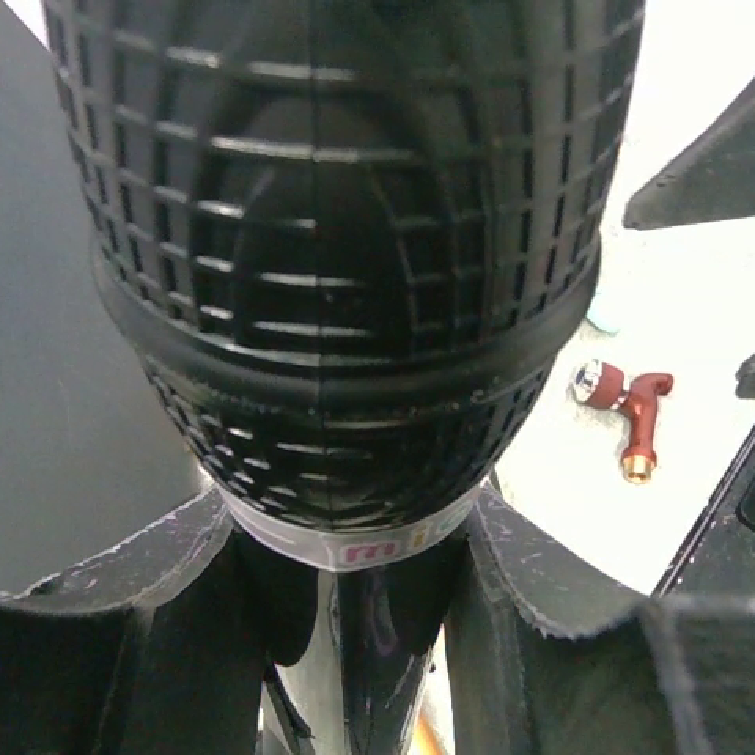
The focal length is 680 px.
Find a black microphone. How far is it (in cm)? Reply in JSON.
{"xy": [346, 153], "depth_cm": 5.1}
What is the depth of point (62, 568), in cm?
31.6
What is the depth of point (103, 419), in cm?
39.8
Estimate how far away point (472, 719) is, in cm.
8.4
